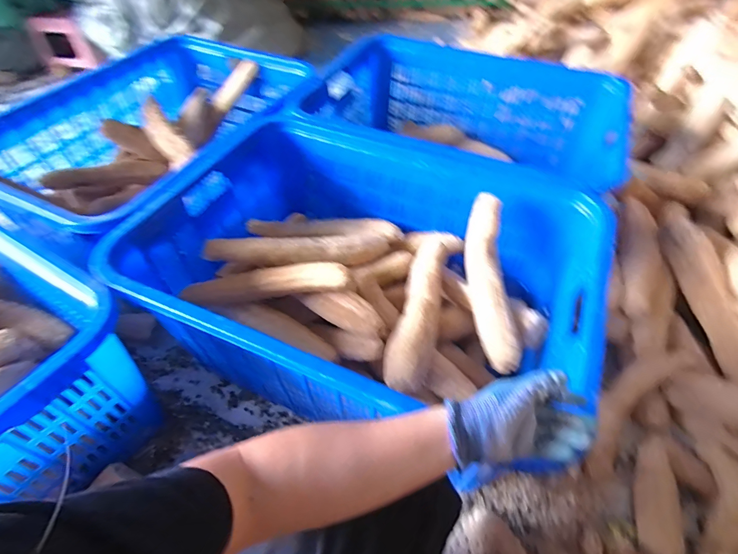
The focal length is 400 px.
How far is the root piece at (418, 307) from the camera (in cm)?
82.6
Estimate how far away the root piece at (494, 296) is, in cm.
78.5
